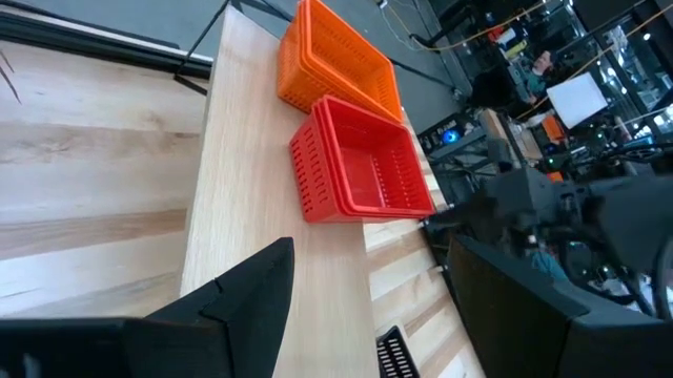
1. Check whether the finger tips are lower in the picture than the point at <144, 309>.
No.
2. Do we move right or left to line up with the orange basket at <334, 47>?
Left, that's it.
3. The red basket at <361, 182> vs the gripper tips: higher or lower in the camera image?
In the camera image, the red basket at <361, 182> appears higher than the gripper tips.
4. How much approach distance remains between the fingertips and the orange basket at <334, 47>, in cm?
About 38.4 centimetres along the axis.
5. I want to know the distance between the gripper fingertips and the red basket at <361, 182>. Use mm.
The fingertips are 300 millimetres from the red basket at <361, 182>.
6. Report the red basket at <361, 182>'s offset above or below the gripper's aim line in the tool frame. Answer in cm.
The up/down offset of the red basket at <361, 182> from the tool axis, in the tool frame, is 7.2 centimetres down.
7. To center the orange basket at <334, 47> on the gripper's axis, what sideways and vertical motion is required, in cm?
The sideways and vertical offset from the gripper's axis to the orange basket at <334, 47> is 1.8 centimetres to the left and 8.2 centimetres up.
